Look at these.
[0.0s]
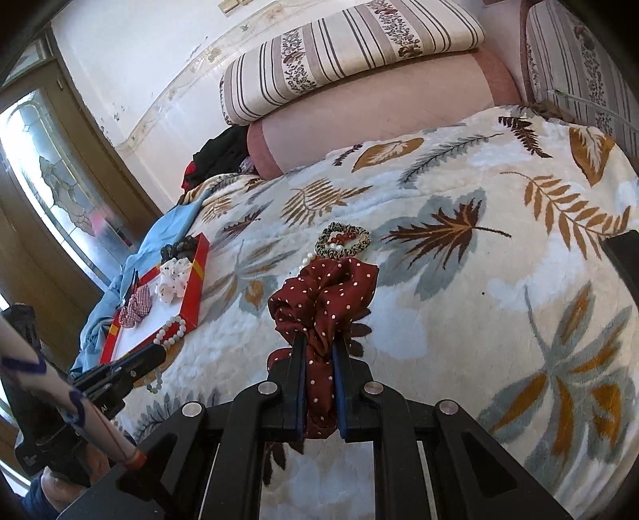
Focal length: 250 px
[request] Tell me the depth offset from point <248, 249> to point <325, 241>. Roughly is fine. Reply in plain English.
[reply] Approximately -86mm.
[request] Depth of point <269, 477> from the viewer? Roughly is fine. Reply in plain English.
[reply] Around 126mm.
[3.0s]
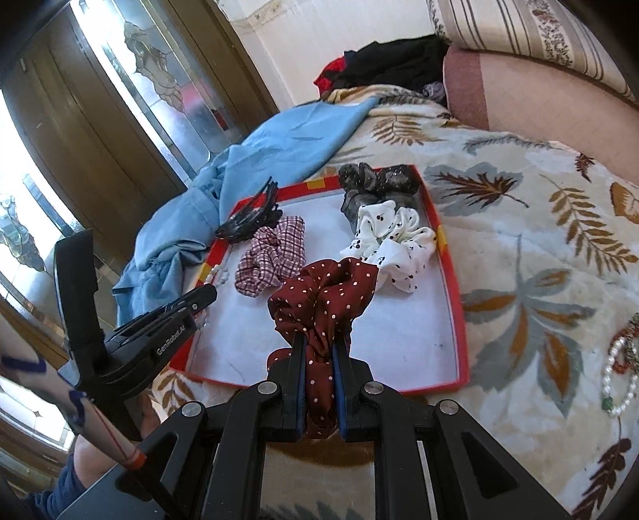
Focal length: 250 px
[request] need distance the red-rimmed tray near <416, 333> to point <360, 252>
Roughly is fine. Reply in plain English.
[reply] My estimate is 79mm.
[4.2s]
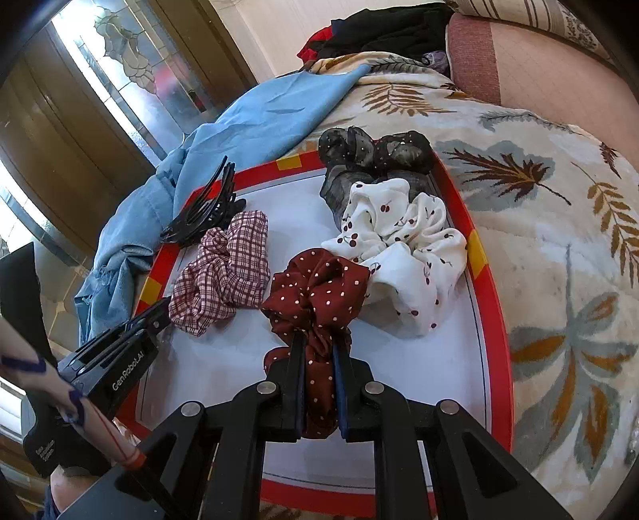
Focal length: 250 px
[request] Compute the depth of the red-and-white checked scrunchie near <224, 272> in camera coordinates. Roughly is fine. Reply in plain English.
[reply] It's roughly 154mm from the lens.
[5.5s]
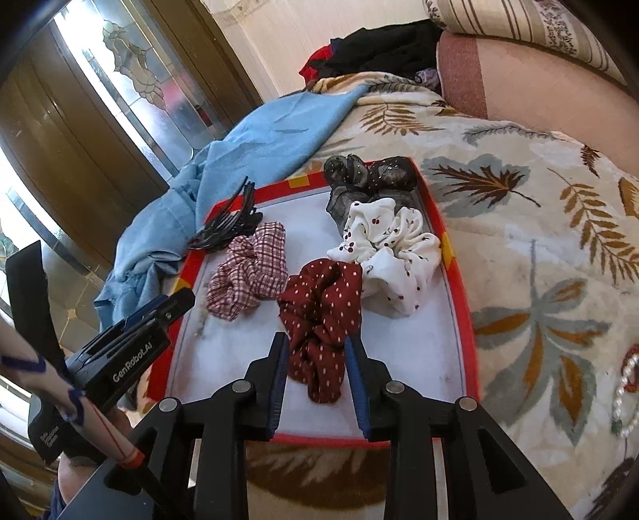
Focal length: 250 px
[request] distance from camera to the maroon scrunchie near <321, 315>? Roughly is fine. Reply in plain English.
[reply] 153mm, roughly.
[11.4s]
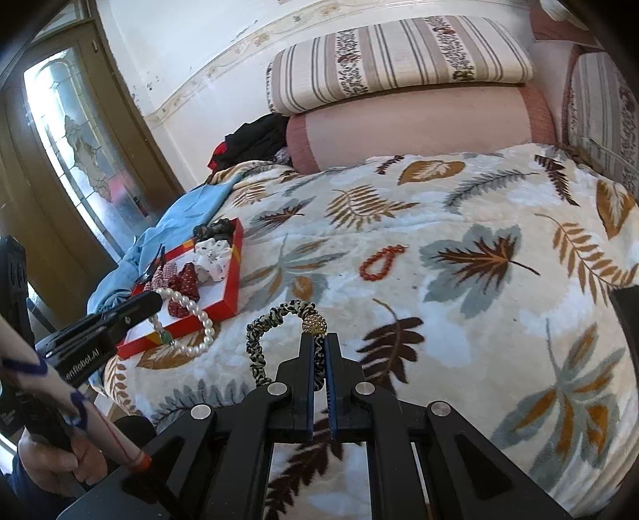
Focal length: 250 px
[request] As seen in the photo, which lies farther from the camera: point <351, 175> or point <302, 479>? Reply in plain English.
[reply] Point <351, 175> is farther.
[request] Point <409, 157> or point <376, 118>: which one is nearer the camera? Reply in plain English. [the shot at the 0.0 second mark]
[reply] The closer one is point <409, 157>.
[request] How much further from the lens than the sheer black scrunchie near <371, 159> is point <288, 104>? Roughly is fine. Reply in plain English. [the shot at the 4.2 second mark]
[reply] 239mm more distance.
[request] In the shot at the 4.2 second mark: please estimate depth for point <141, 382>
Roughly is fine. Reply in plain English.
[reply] About 165mm.
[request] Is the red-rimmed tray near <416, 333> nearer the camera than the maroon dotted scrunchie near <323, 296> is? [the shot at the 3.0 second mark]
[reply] No.
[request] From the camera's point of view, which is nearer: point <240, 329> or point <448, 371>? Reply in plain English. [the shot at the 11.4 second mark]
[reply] Closer: point <448, 371>
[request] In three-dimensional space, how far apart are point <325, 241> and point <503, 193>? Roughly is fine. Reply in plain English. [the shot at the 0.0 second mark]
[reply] About 217mm.
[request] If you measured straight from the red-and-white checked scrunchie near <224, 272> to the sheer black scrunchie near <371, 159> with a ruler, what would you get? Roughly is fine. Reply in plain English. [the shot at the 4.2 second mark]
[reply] I get 124mm.
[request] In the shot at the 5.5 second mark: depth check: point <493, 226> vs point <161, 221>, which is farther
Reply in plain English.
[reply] Looks like point <161, 221>.
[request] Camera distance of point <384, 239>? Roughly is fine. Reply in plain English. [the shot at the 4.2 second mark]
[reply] Its depth is about 124mm.
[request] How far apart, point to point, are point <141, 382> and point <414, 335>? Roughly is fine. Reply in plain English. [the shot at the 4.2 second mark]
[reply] I get 225mm.
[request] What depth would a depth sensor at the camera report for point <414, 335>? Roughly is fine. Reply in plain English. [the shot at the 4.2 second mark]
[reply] 124mm.
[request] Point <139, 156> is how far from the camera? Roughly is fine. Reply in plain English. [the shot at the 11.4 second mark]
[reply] Roughly 953mm.
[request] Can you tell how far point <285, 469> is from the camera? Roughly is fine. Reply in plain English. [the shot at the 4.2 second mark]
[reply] I'd estimate 105mm.
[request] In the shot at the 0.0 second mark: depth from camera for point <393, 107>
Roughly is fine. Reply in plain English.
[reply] Roughly 460mm from the viewpoint.
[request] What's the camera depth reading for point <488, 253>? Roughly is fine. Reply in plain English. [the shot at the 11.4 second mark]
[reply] Estimated at 234mm.
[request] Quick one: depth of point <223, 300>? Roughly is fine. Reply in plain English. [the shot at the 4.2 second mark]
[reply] The depth is 153mm.
